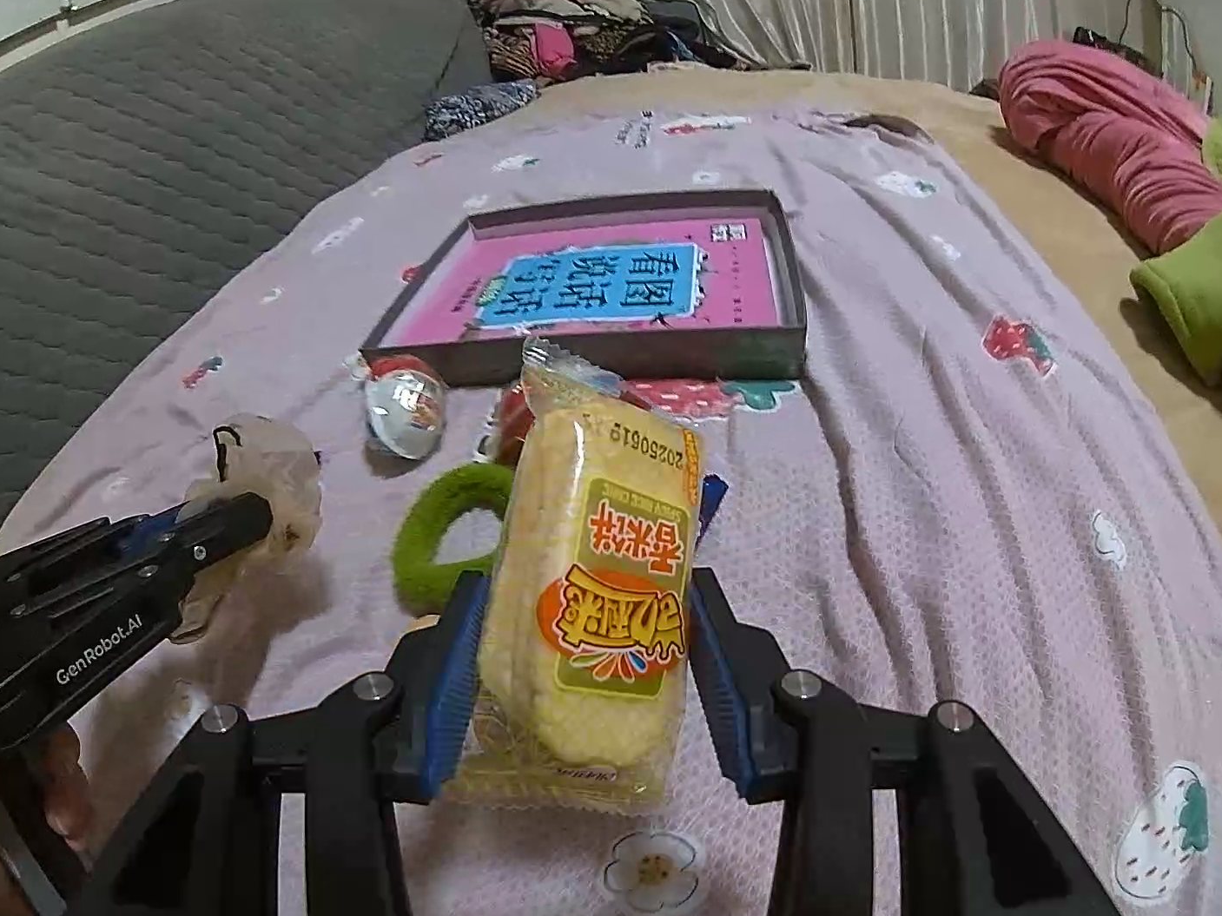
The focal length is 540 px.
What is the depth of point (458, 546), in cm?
24.7
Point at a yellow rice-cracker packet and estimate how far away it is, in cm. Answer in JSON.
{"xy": [582, 652], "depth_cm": 9.4}
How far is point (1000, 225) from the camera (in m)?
0.377
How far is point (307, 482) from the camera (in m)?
0.209
